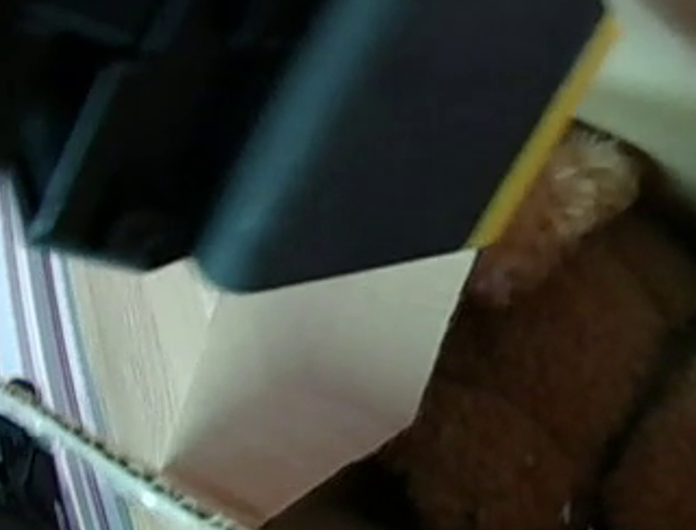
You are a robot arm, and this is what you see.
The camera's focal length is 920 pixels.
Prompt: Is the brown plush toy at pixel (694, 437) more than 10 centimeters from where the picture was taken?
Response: yes

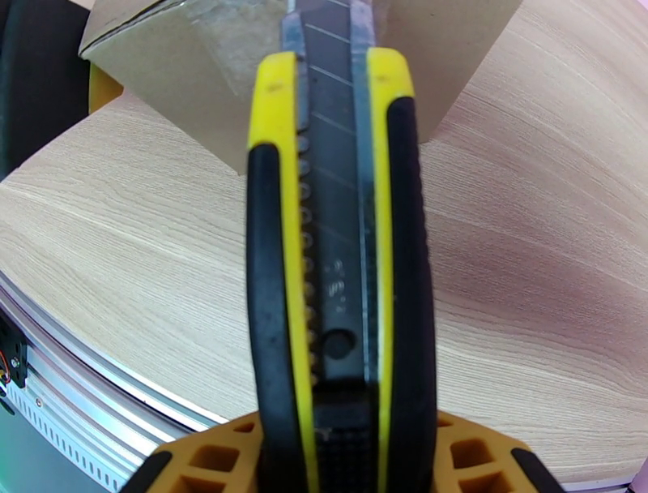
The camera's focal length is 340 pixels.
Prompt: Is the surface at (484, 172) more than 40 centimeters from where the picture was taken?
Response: no

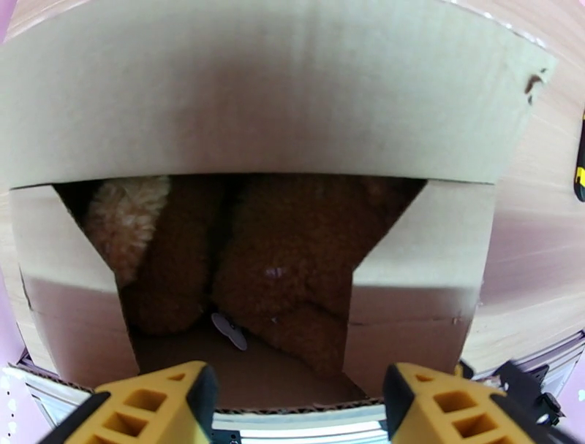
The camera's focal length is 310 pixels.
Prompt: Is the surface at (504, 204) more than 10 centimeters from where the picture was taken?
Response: yes

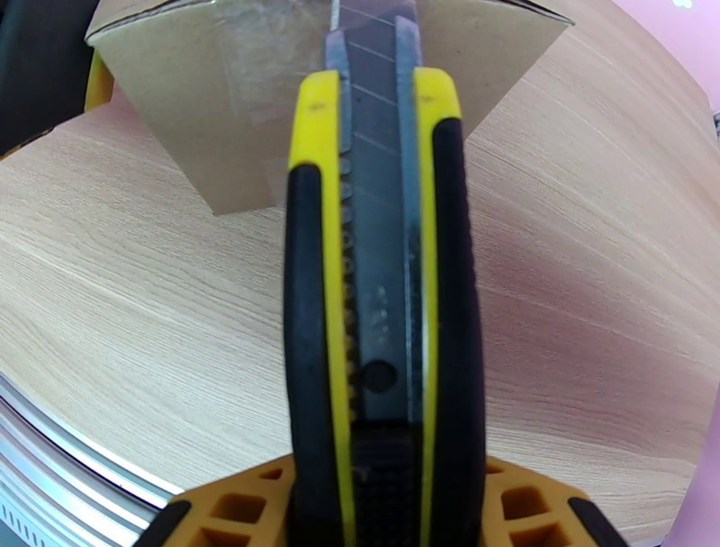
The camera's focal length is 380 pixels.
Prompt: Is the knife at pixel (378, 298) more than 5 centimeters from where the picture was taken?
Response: yes

